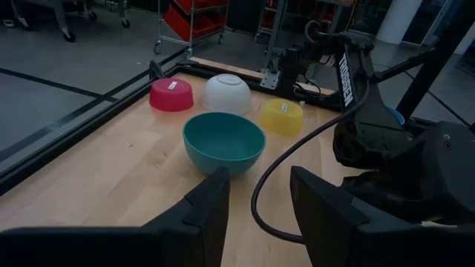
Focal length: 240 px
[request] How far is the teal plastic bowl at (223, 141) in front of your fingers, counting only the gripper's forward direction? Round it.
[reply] 0.37 m
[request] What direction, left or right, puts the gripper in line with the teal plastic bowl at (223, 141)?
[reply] left
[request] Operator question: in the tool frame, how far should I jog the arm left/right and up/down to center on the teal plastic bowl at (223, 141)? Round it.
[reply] left: 0.04 m, down: 0.13 m
